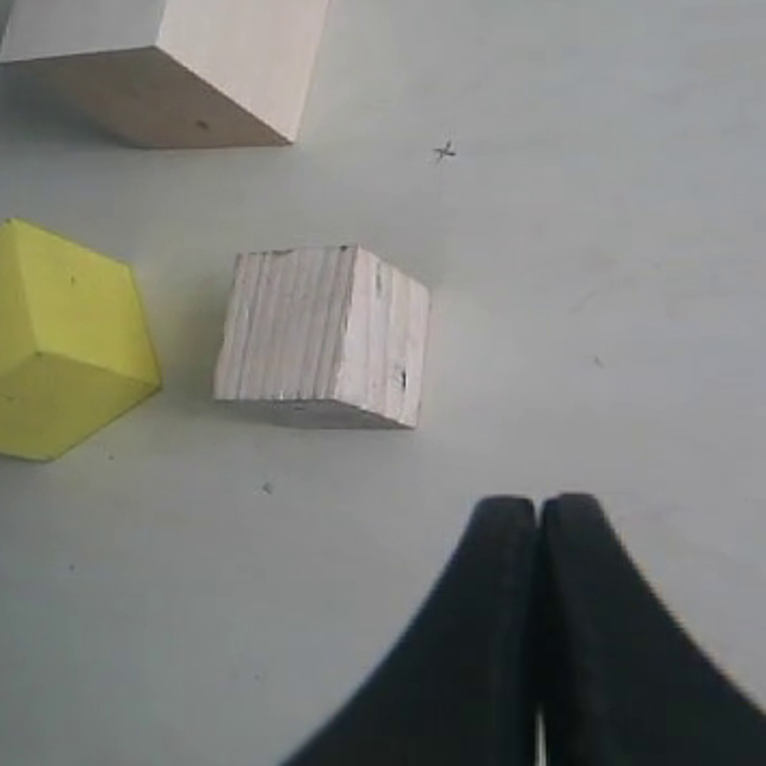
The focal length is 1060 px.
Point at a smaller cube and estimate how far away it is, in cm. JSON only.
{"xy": [324, 342], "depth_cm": 32.5}
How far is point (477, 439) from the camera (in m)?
0.350
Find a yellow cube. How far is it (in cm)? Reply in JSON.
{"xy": [26, 337], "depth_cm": 36.5}
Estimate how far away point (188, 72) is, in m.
0.362
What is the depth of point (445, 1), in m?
0.412
